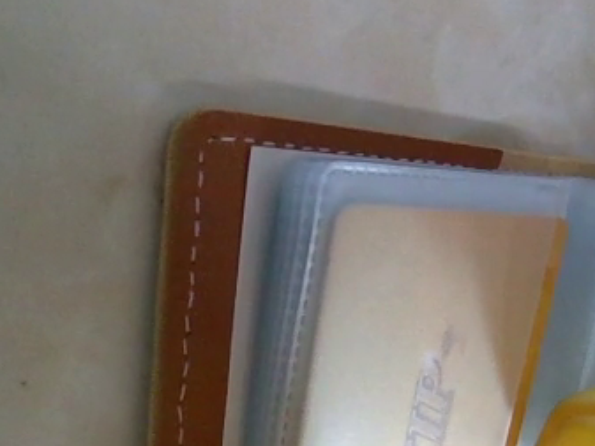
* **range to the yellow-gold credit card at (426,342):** 10.3 cm
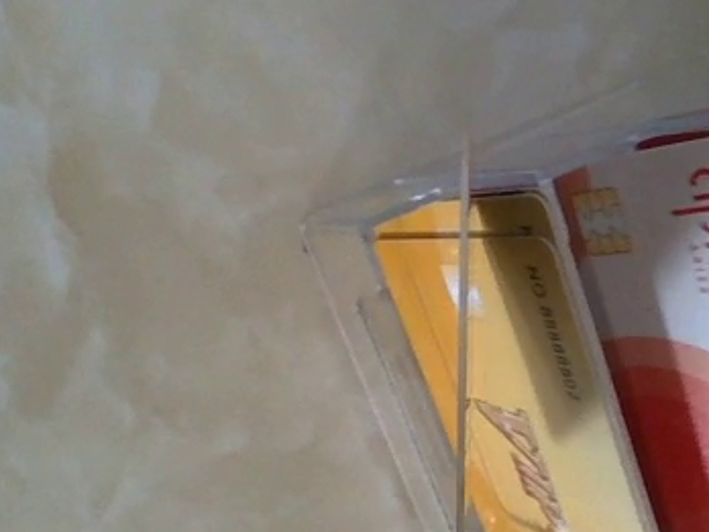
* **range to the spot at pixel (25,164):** 15.3 cm
